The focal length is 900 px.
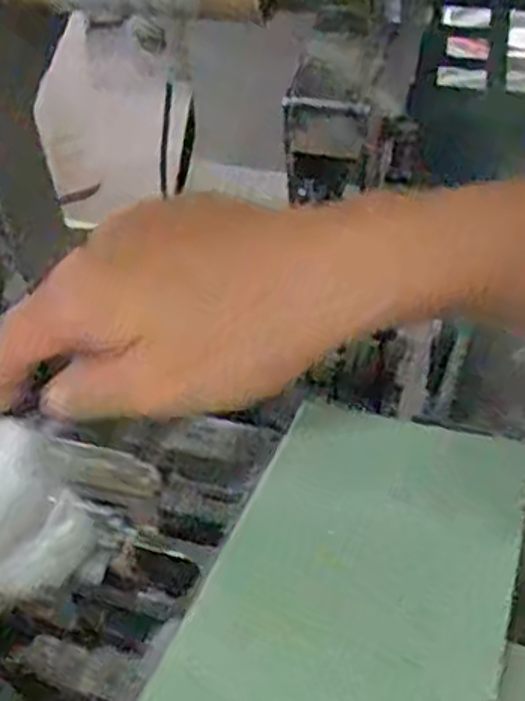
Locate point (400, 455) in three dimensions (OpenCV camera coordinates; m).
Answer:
(0.051, 0.039, 0.330)

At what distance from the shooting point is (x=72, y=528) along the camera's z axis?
311mm

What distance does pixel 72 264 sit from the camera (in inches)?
10.74

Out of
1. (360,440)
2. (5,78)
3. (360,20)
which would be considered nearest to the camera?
(360,440)

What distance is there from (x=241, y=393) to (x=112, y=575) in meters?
0.102

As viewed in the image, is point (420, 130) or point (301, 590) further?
point (420, 130)

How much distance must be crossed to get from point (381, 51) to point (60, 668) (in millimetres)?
358

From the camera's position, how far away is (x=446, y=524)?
305mm

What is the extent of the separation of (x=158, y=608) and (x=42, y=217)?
1.258 ft

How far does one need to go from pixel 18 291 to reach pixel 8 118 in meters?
0.124

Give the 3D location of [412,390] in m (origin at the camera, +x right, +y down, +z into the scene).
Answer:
(0.059, 0.016, 0.354)

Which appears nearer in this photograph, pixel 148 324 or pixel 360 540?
pixel 148 324

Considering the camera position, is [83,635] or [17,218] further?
[17,218]

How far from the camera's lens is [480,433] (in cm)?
34.9

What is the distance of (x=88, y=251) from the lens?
0.274 meters

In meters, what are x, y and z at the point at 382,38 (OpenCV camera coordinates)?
(0.064, -0.165, 0.485)

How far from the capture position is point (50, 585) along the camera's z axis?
304 mm

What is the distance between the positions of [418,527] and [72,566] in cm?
12.1

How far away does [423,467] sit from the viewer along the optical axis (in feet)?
1.070

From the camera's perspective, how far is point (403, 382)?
1.173 feet

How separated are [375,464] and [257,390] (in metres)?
0.081

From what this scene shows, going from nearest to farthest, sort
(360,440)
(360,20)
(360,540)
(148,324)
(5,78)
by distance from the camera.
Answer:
1. (148,324)
2. (360,540)
3. (360,440)
4. (360,20)
5. (5,78)

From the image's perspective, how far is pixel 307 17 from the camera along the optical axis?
0.472 m
